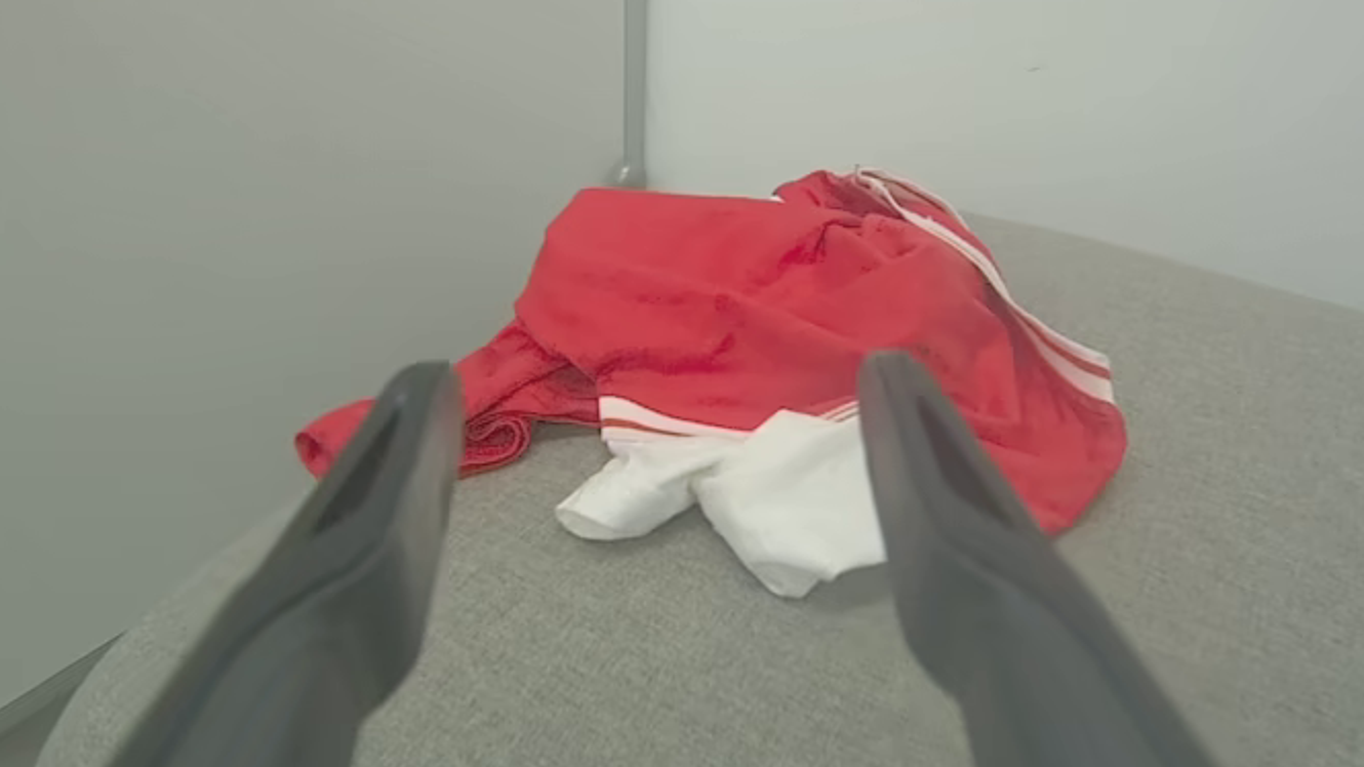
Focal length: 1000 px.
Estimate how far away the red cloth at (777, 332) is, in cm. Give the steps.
Real span ≈ 21.5 cm
Edges: (515, 306), (1109, 367)
Apparent span = sqrt((1109 - 515)^2 + (367 - 306)^2) = 597 px
Distance from the camera = focal length * real span / apparent span = 1000 * 21.5 / 597 = 36.0 cm
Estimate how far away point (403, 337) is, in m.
0.743
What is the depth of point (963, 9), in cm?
71.8
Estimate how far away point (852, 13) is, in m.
0.765
